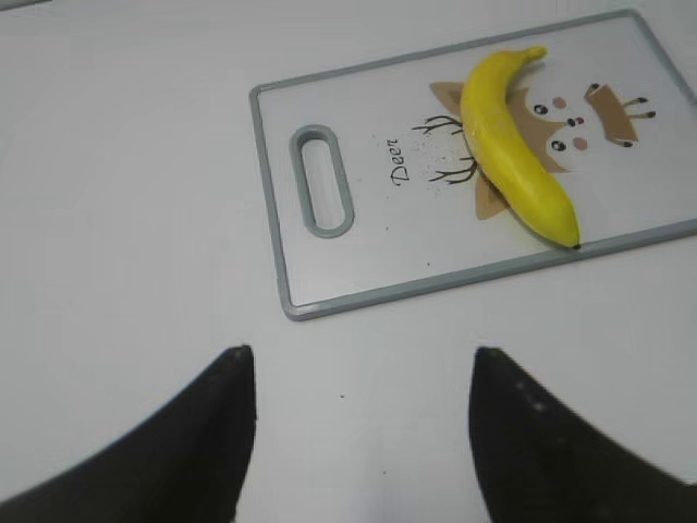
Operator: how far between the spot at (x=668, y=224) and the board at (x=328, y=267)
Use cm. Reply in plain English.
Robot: I get 25.4 centimeters.
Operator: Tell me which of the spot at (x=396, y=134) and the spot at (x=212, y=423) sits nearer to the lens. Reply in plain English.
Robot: The spot at (x=212, y=423) is nearer.
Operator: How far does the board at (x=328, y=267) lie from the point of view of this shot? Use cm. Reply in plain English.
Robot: Looks like 40.2 centimeters.
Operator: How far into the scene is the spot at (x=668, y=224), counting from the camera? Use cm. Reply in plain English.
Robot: I'd say 39.9 centimeters.
